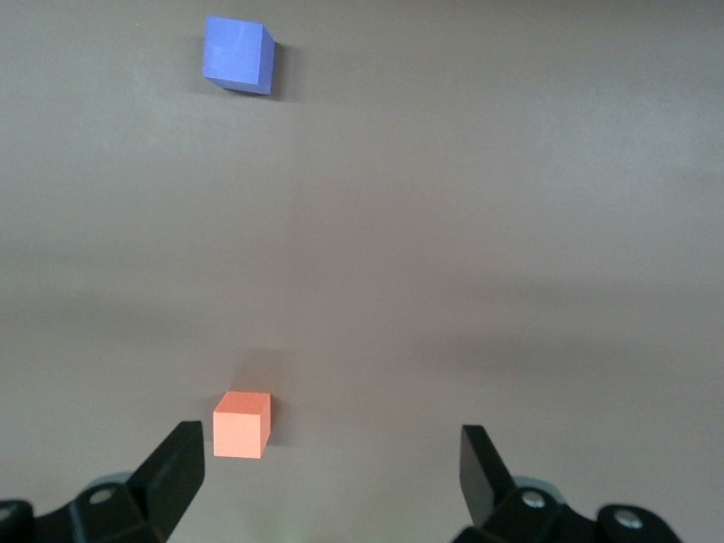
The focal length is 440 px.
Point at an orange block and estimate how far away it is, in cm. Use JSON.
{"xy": [242, 413], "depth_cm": 55.1}
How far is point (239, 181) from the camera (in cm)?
54.4
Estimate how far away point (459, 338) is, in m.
0.590
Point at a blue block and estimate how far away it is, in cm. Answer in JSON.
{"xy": [238, 45], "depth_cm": 45.7}
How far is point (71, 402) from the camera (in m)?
0.610
